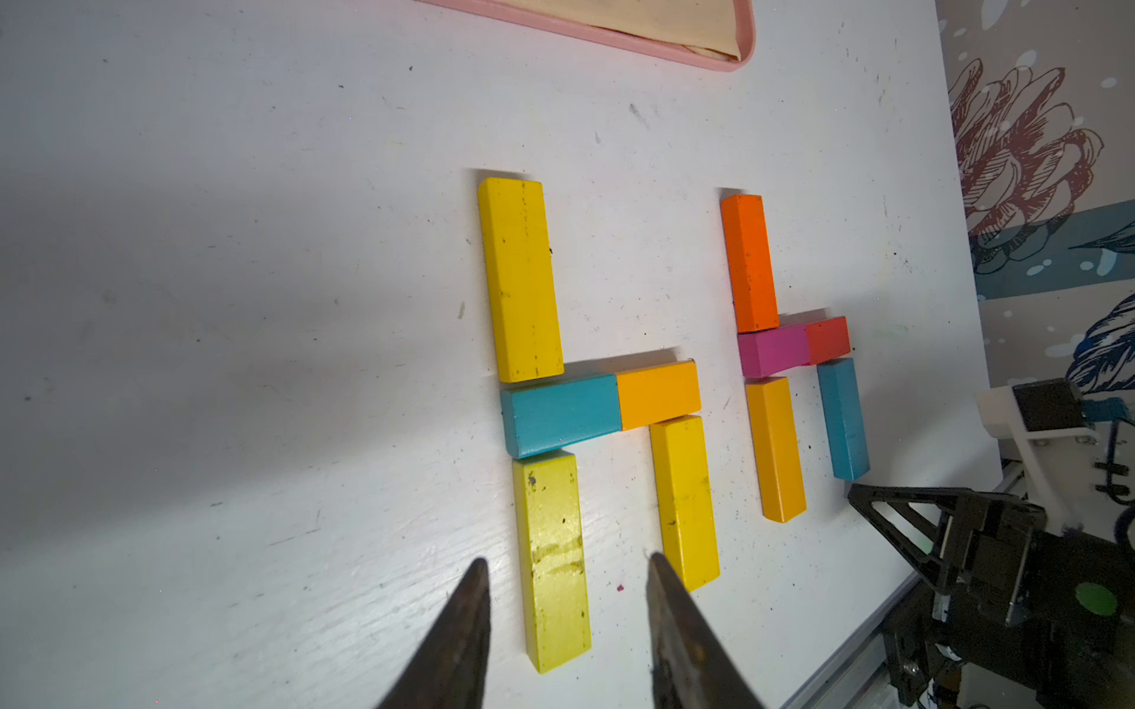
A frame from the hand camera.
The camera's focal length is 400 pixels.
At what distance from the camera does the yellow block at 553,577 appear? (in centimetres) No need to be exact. approximately 19 centimetres
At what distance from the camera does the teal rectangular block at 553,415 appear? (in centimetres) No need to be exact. approximately 19 centimetres
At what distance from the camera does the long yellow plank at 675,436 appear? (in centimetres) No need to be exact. approximately 23 centimetres
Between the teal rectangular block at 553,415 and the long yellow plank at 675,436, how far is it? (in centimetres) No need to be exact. approximately 8 centimetres
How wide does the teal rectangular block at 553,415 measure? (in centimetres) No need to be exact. approximately 3 centimetres
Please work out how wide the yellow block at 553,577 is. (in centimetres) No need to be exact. approximately 3 centimetres
